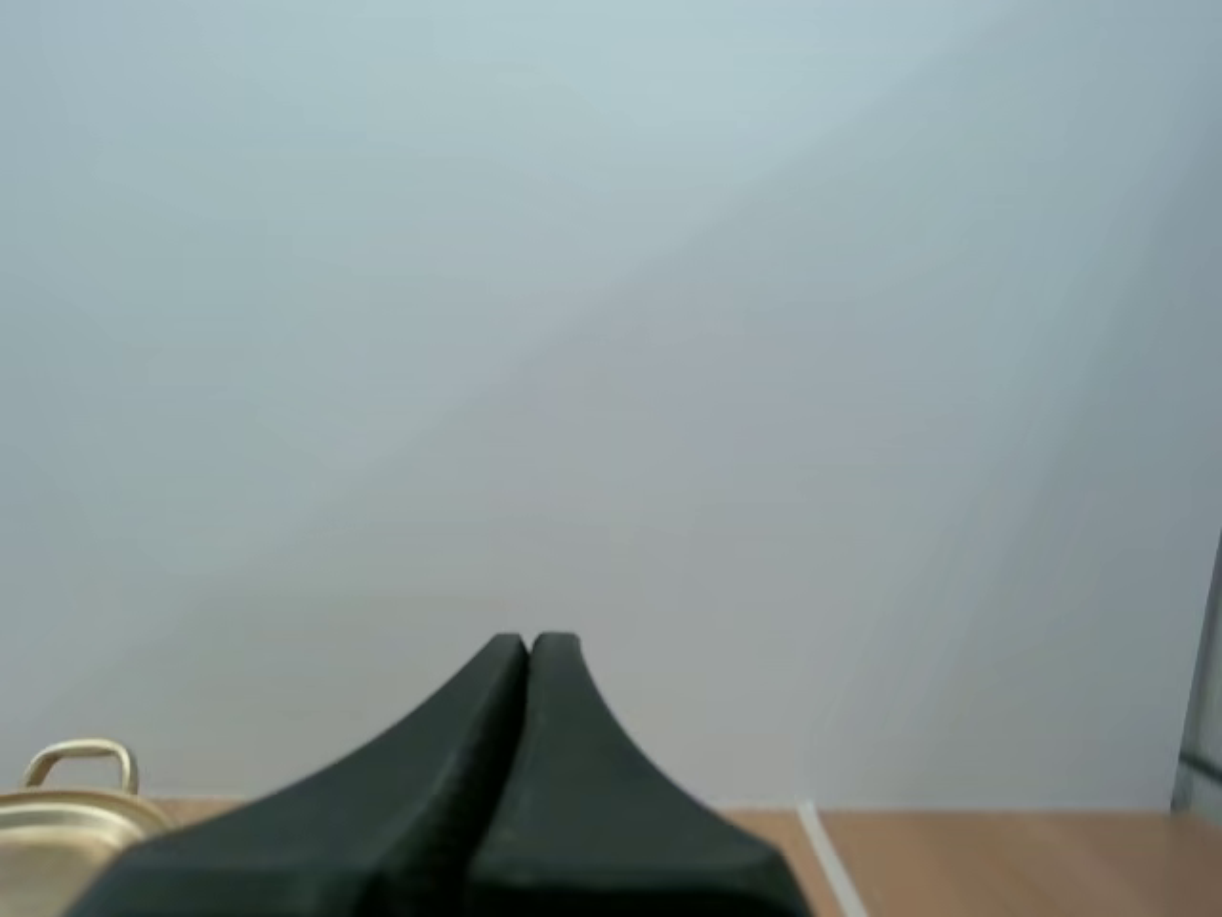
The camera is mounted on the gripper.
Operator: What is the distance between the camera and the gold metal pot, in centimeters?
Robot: 32.8 cm
